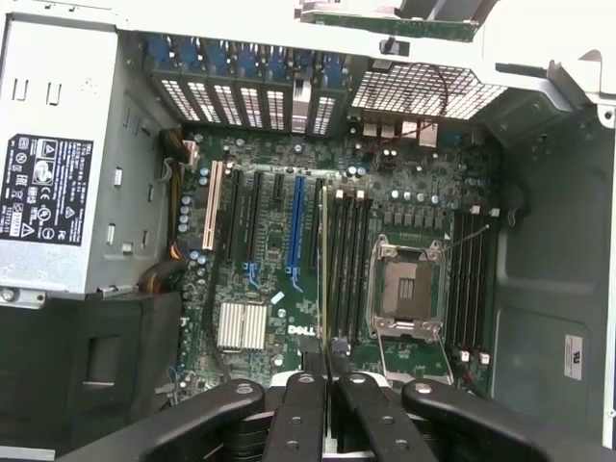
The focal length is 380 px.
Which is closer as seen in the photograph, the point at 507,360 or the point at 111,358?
the point at 111,358

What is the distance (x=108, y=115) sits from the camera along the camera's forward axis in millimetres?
233

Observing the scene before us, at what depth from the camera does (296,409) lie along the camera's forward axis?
0.292ft

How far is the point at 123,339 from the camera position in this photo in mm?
242

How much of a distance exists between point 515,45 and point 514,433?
1.542 feet

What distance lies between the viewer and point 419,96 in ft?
1.040

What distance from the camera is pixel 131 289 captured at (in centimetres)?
28.5

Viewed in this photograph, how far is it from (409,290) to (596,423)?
0.174 m

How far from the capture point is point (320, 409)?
3.54 inches

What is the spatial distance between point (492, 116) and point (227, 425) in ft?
1.093

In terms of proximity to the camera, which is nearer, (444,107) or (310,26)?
(310,26)

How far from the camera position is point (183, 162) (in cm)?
33.1

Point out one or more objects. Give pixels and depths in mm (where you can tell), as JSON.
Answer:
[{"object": "empty CPU socket", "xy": [406, 288], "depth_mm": 378}, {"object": "motherboard", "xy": [273, 288], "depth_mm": 374}, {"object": "ram", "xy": [323, 260]}]

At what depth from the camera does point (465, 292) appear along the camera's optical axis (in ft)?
1.250

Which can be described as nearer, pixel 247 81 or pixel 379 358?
pixel 247 81

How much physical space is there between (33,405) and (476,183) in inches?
15.95

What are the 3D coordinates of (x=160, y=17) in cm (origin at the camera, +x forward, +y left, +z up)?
(23.0, 9.0, 13.4)

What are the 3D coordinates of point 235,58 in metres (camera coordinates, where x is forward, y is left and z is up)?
(0.261, 0.050, 0.123)
